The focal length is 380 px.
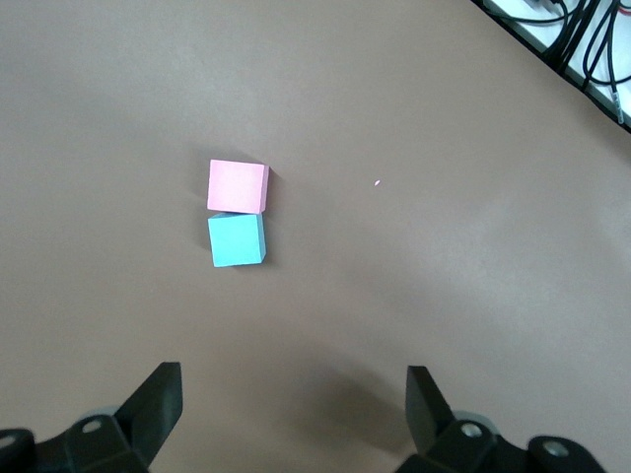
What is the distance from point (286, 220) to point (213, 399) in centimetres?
29.1

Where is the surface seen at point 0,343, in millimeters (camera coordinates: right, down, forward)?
(-452, 146, 539)

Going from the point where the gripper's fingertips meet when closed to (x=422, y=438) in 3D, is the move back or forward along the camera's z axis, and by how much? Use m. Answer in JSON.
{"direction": "back", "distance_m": 0.038}

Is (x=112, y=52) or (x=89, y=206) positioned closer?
(x=112, y=52)

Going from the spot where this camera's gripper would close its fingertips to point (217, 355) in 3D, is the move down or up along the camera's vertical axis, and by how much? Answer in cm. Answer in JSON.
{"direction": "down", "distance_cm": 10.4}

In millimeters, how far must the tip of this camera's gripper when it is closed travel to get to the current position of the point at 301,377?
425

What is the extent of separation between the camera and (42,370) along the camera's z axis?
1.798ft

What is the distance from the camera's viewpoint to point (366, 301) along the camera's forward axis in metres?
0.548

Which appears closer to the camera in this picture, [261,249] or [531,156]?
[261,249]

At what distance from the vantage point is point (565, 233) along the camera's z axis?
1.780 ft

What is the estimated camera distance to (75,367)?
21.63 inches

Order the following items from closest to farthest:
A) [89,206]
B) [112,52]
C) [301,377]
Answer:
1. [112,52]
2. [89,206]
3. [301,377]

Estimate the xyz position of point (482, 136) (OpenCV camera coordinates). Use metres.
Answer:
(0.222, -0.141, 0.515)

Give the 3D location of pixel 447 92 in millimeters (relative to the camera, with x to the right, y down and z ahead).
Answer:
(170, -197, 503)

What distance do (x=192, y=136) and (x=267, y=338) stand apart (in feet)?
0.977

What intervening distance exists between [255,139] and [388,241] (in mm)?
228

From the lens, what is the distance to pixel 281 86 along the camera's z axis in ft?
1.619

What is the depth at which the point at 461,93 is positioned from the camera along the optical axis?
0.504 m

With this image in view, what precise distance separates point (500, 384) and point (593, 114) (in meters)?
0.409

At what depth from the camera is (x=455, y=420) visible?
4.57 inches

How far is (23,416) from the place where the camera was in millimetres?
559

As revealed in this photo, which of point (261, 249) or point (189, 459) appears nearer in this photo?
point (261, 249)

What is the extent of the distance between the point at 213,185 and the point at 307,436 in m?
0.401

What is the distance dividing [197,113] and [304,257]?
23.7cm

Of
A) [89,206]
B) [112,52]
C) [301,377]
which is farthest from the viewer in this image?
[301,377]

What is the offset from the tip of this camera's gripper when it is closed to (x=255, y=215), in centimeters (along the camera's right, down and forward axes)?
(-6.6, -9.3, 30.1)

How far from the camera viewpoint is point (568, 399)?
58.9cm
